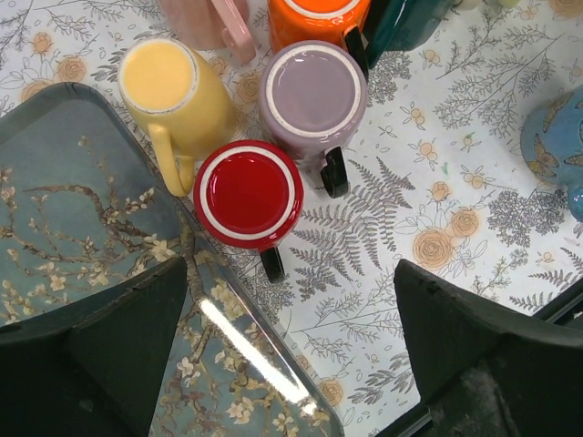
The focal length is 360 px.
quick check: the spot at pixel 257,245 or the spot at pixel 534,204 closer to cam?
spot at pixel 257,245
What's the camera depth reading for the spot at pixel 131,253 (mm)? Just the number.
337
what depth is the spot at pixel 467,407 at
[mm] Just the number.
86
